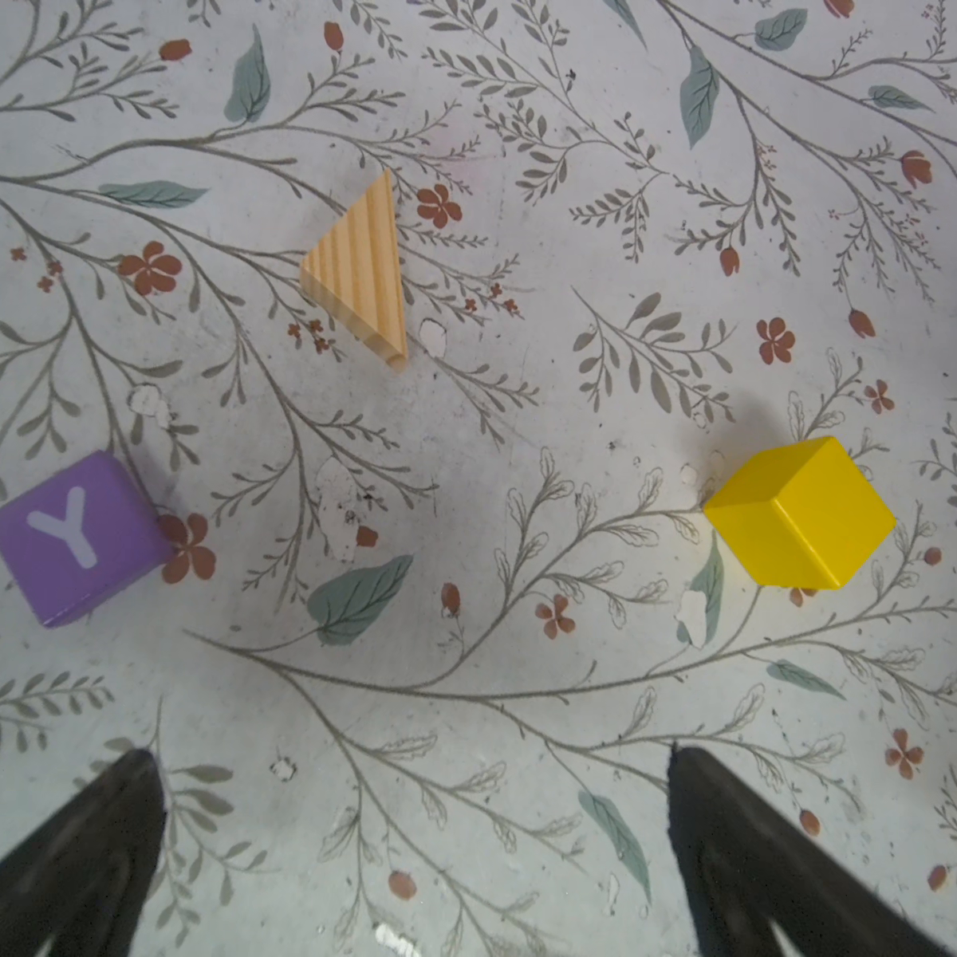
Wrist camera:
Judging by the photo, is the purple block located at (80, 540) more to the left or more to the right than the tan ridged triangle located at (351, 270)?
Answer:
left
Which way across the photo must the purple block located at (80, 540) be dragged so that it reaches the yellow cube located at (797, 513)? Answer right or left.
Answer:
right
On screen, must the tan ridged triangle located at (351, 270) move down or up to reach the yellow cube located at (797, 513)?
Answer:
down
quick one: in the image, would the purple block located at (80, 540) go down or up to get to the tan ridged triangle located at (351, 270)?
Answer:
up
With a forward move of 9 centimeters, do the fingertips end up beyond where they'd be level with the yellow cube located at (797, 513)?
Answer:
yes
